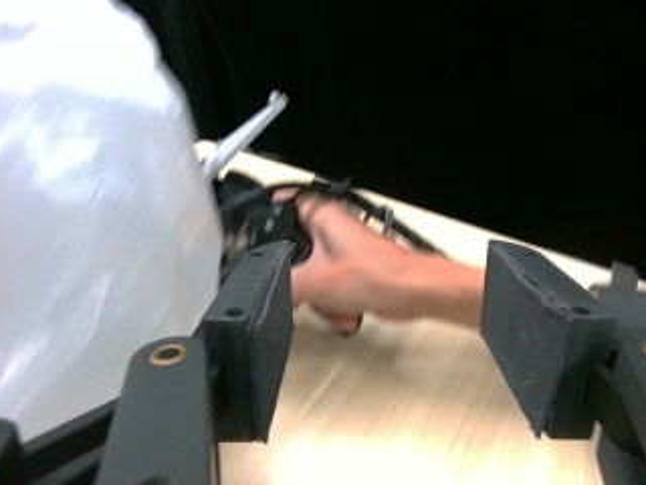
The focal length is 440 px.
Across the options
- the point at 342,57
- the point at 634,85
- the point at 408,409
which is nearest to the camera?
the point at 408,409

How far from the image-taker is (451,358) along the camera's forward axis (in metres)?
0.349

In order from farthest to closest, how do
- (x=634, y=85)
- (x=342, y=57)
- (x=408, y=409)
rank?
(x=342, y=57) > (x=634, y=85) > (x=408, y=409)

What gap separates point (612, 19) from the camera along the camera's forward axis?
0.657 m

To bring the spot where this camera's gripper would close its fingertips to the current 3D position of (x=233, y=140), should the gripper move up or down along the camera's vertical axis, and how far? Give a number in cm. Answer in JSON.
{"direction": "up", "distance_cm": 7.1}

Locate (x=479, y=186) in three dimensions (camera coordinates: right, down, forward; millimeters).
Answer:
(358, -127, 978)

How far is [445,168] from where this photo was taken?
3.309 ft

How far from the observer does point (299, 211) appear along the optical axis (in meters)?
0.290

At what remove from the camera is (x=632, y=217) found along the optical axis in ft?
2.597

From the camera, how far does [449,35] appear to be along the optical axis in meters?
0.834

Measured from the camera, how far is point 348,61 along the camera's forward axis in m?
1.013

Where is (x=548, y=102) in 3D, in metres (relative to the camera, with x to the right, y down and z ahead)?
(0.420, -0.262, 0.785)

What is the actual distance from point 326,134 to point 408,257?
975mm

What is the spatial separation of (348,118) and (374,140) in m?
0.088

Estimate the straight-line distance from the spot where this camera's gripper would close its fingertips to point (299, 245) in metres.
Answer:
0.168

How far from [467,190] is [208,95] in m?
0.749

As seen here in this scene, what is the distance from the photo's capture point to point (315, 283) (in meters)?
0.267

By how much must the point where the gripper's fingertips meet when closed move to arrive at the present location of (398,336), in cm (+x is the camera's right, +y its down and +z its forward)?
(4.7, 7.2, 25.7)

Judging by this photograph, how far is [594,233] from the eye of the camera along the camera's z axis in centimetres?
85.4

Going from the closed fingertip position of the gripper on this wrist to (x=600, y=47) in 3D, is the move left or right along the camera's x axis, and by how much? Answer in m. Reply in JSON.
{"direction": "right", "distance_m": 0.440}

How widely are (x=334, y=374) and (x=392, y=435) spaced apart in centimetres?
6.4

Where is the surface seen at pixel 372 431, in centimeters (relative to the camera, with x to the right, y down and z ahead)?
(3.5, 13.2, 30.4)

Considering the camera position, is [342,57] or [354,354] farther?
[342,57]

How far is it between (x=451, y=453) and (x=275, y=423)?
0.401ft

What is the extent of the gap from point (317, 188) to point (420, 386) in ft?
0.553

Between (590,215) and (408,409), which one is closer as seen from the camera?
(408,409)
